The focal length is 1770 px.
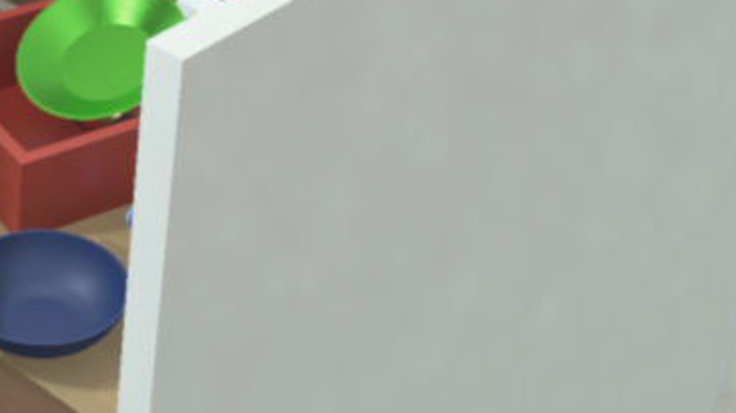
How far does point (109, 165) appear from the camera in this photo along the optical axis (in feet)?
4.504

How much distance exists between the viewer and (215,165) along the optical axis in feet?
2.575

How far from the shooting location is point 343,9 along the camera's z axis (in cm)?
81.6

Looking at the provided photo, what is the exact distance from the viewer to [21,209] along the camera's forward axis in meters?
1.336

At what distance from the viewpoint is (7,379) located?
123.4cm

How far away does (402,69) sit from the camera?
0.895 metres

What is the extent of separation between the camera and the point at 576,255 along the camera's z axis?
4.122 feet
